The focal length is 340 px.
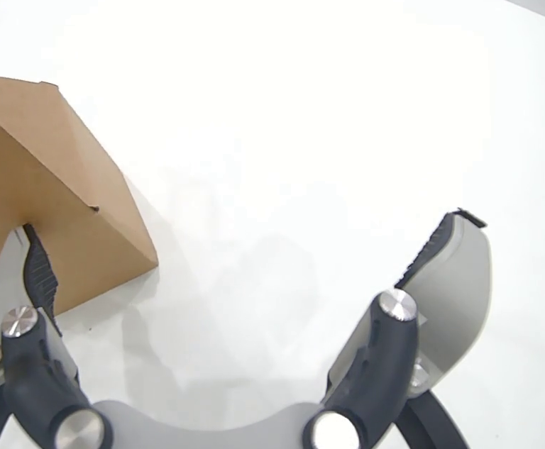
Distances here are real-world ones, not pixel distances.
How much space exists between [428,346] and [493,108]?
0.220 m

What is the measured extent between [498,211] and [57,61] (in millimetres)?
354

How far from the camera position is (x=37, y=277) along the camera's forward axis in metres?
0.091

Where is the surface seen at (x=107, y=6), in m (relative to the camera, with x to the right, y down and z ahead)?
(-0.159, -0.209, 0.291)

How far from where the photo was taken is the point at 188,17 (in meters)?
0.281

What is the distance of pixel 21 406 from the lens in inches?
2.39

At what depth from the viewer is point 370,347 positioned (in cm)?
7.9

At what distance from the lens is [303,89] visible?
0.822ft

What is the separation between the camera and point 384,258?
0.206 metres

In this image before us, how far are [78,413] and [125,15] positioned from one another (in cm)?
33.9

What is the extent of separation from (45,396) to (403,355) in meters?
0.074

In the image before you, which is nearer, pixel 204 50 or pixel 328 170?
pixel 328 170

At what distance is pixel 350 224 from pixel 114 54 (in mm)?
239

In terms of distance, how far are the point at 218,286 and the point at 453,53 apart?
24.0cm

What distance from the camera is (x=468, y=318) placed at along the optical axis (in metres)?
0.083

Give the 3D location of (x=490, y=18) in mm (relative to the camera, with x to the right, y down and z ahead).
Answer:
(169, -159, 271)

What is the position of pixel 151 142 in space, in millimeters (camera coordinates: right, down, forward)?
(-91, -59, 236)

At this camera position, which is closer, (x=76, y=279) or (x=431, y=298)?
(x=431, y=298)

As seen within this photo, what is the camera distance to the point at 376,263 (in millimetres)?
204

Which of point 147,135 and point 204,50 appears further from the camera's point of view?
point 204,50

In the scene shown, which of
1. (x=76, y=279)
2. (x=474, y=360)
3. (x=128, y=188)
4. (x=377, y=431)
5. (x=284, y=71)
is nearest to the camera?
(x=377, y=431)

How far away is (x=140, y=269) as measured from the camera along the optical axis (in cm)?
19.3

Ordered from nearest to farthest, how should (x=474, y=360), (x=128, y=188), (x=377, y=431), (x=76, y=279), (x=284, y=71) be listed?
1. (x=377, y=431)
2. (x=76, y=279)
3. (x=474, y=360)
4. (x=128, y=188)
5. (x=284, y=71)
